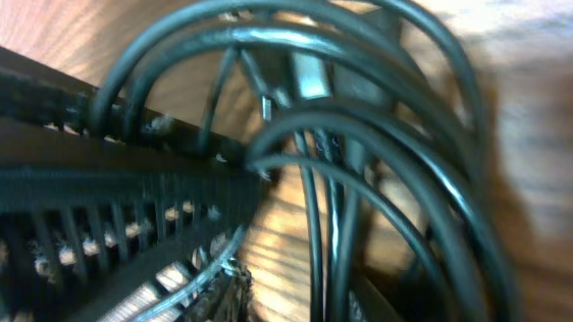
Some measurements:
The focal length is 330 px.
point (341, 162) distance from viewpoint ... 85 millimetres
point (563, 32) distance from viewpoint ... 60 millimetres
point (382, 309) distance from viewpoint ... 66 millimetres
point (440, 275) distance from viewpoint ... 72 millimetres
